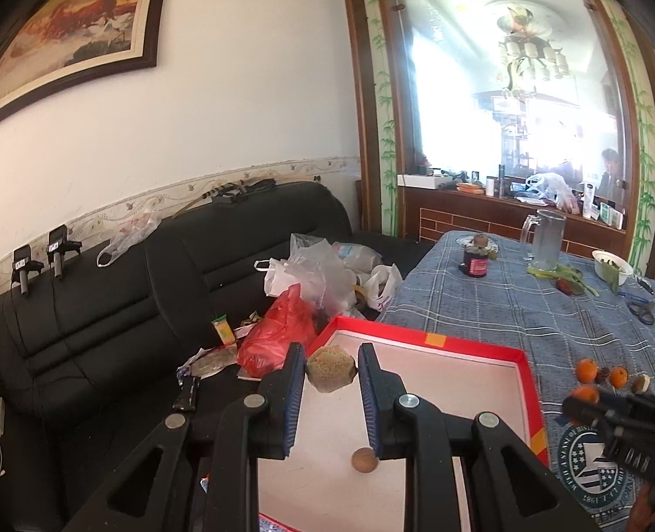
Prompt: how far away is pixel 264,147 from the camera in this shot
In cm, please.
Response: 128.2 cm

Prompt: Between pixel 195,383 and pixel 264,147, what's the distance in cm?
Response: 114.8 cm

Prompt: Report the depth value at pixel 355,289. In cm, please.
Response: 97.4 cm

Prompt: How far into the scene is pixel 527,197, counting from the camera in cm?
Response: 97.8 cm

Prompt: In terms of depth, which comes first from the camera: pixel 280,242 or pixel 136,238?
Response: Pixel 136,238

